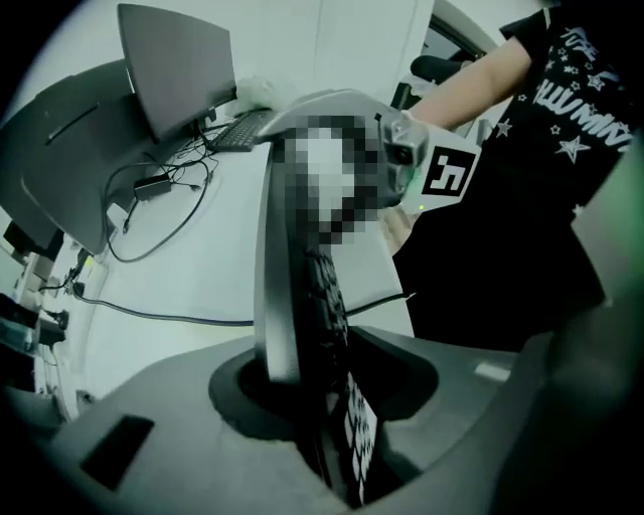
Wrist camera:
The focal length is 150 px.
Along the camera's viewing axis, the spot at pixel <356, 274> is 20.4 cm out.
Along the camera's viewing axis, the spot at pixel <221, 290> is 17.1 cm out.
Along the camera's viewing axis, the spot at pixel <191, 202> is 24.0 cm out.
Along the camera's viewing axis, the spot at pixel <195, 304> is 15.6 cm out.
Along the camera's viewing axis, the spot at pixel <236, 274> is 18.4 cm out.
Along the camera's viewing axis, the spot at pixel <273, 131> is 9.4 cm out.
